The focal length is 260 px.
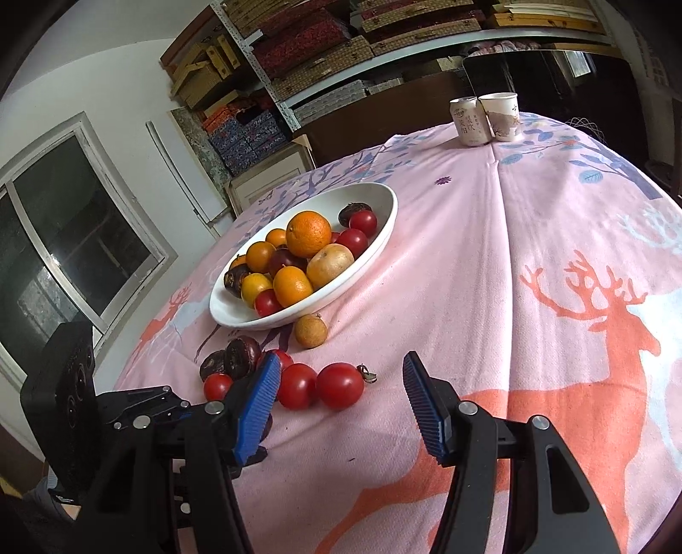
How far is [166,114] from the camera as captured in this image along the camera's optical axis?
3.548 ft

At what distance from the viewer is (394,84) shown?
943mm

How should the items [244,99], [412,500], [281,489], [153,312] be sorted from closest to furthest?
[412,500] < [281,489] < [153,312] < [244,99]

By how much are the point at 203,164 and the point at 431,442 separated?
1836 millimetres

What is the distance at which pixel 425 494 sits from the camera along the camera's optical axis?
0.306 feet

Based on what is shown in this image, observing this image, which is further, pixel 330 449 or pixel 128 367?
pixel 128 367

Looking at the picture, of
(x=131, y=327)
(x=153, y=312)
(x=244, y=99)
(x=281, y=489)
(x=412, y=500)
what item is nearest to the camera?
(x=412, y=500)

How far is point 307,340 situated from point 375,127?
120.6cm

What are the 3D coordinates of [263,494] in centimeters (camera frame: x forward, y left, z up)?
(12.4, 5.1, -13.0)

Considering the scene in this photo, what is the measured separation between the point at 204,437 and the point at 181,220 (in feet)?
5.241

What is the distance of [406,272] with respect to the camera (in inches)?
8.89

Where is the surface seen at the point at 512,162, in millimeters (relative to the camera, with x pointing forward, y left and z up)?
(275, -235, 178)

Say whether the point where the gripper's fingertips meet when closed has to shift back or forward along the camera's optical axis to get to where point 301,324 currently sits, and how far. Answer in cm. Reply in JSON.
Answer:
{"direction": "forward", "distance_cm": 7.7}

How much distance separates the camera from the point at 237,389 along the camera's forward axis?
0.089 meters

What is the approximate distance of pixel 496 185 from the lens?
25.6cm

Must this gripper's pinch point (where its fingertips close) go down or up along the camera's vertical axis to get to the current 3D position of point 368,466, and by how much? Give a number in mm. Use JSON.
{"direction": "down", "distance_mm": 59}

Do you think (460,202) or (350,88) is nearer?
(460,202)

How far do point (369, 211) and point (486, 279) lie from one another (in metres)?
0.148

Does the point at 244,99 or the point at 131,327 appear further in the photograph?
the point at 244,99

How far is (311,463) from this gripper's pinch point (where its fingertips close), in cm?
7.1

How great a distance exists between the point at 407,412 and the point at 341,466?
49 mm

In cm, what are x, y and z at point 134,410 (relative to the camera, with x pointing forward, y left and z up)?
(14.2, 16.4, -9.5)

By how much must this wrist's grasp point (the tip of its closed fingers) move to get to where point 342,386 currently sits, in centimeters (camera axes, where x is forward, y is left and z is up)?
(1.7, 0.2, -1.9)

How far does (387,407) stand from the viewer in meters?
0.143

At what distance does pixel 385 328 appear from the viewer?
0.629ft

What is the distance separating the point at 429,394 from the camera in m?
0.083

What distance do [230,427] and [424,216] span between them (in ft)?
0.898
